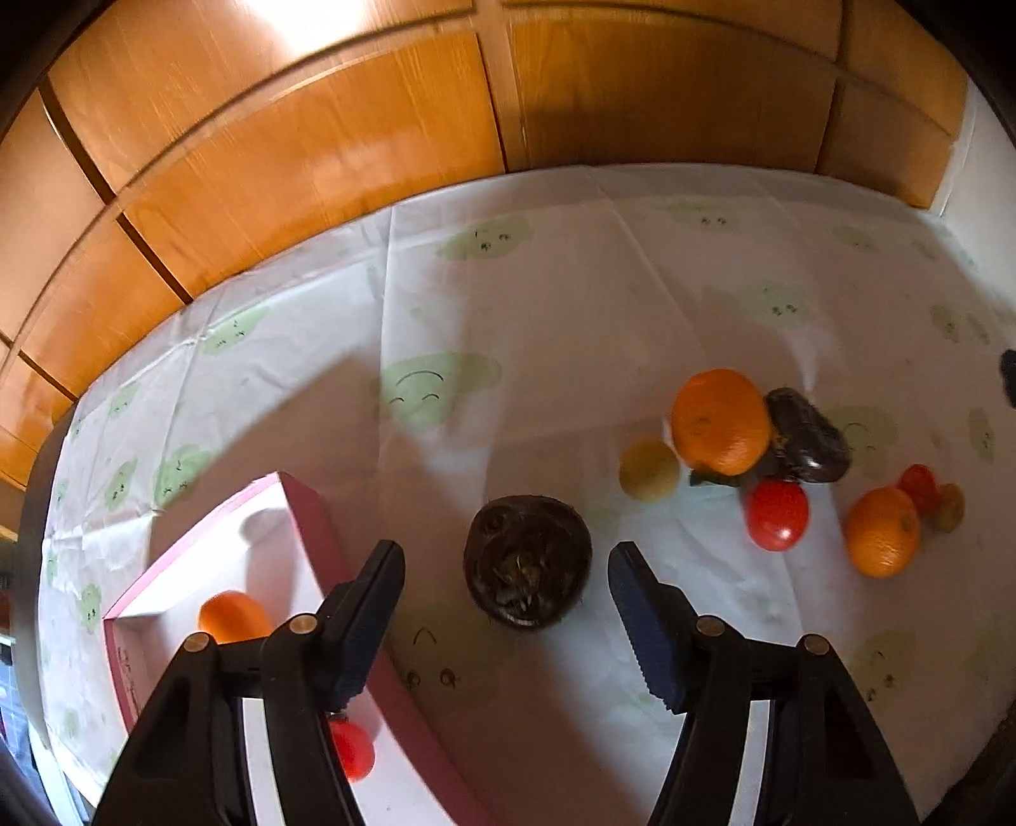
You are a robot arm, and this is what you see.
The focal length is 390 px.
How much jaw opening does the dark round fruit at (x=527, y=557) require? Round it. Write numbers in words.
Four centimetres.

distance camera the dark round fruit at (x=527, y=557)
Round it. Write numbers in words.
Twelve centimetres.

Which is closer to the camera if you compare the small red tomato at (x=778, y=506) and the pink-rimmed white box at (x=270, y=543)?
The small red tomato.

